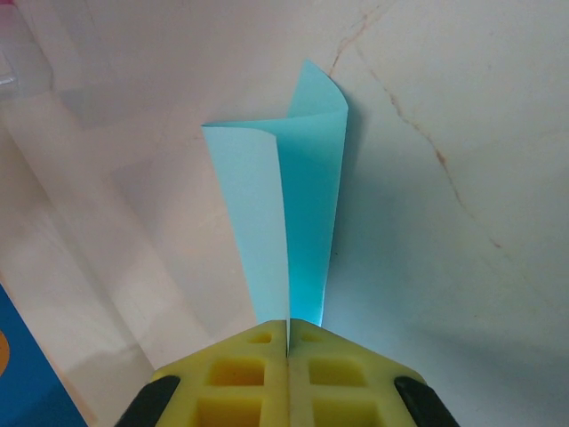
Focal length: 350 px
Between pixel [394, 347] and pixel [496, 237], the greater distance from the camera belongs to pixel [394, 347].
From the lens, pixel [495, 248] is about 7.8 cm away.
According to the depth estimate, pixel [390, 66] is 7.7 cm from the camera.
